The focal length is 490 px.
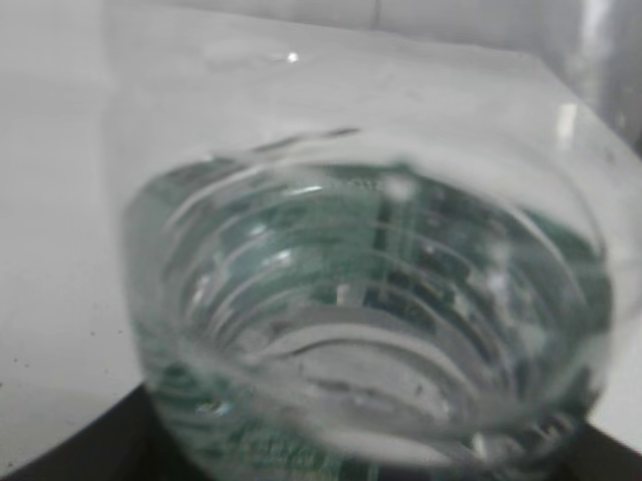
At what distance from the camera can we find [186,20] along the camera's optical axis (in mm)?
532

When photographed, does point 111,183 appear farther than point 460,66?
No

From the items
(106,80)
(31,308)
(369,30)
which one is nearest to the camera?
(31,308)

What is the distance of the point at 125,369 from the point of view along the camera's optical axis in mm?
155

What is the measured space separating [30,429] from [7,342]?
0.035 meters

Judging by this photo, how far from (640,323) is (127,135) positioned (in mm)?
280

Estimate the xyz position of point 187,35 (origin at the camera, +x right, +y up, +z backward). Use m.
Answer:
(-0.131, 0.185, -0.487)

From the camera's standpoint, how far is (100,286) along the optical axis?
0.605 feet

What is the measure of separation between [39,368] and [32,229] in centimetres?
7.6

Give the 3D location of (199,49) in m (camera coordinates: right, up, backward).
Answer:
(-0.112, 0.161, -0.457)

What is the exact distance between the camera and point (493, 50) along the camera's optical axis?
600 millimetres

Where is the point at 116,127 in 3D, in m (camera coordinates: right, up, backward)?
(-0.124, 0.059, -0.302)

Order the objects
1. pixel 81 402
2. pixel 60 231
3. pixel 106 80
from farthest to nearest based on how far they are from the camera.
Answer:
1. pixel 106 80
2. pixel 60 231
3. pixel 81 402

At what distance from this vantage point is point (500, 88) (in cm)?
47.4

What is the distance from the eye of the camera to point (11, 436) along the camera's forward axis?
132 millimetres

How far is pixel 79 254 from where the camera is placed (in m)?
0.197

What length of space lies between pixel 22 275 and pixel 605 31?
61.7cm

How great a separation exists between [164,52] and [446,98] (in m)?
0.250

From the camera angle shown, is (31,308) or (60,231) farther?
(60,231)

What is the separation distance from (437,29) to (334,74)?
0.232 m

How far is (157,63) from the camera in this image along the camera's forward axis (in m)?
0.408

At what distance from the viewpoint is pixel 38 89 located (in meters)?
0.325

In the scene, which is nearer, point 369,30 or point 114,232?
point 114,232
